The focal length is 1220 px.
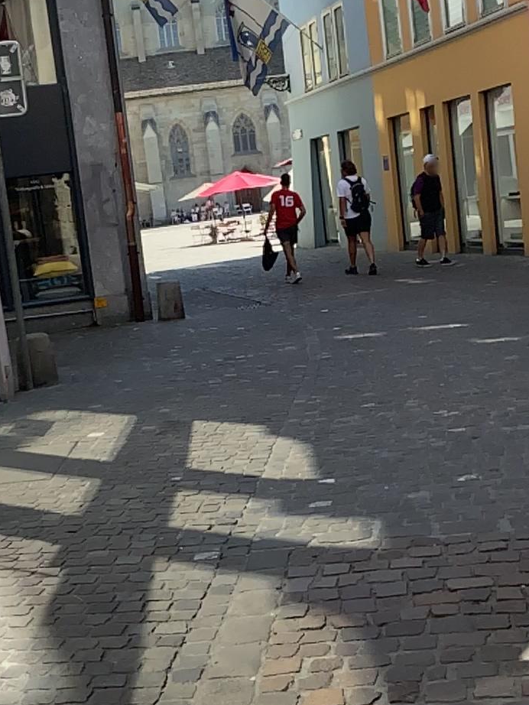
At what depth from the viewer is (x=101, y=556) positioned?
4628 millimetres

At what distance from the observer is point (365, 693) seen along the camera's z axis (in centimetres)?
314

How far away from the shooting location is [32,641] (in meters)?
3.80

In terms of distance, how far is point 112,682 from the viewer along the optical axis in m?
3.43

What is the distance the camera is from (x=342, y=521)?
15.5 ft

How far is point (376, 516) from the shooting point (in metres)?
4.75

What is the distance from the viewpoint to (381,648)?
3.43m
